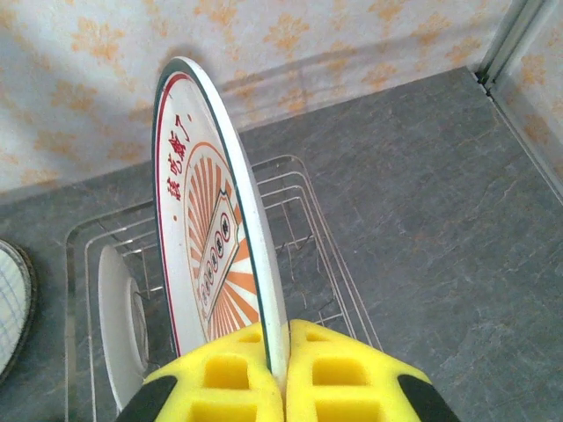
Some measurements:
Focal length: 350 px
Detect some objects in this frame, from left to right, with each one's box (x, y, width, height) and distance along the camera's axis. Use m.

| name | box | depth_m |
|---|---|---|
| round checkered placemat | [0, 240, 37, 143] | 0.484 |
| metal wire dish rack | [65, 156, 316, 264] | 0.466 |

